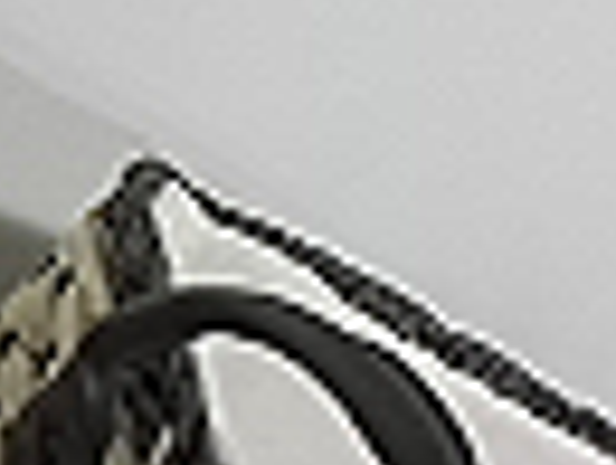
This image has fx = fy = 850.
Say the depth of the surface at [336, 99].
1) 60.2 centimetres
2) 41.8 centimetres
2
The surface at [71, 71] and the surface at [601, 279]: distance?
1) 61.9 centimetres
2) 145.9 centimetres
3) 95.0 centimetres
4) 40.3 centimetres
4
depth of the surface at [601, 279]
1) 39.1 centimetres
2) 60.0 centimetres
2
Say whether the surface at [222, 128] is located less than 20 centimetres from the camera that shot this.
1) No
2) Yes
1
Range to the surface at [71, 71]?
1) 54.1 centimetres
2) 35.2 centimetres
2
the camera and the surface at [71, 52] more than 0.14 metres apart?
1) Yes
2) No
1
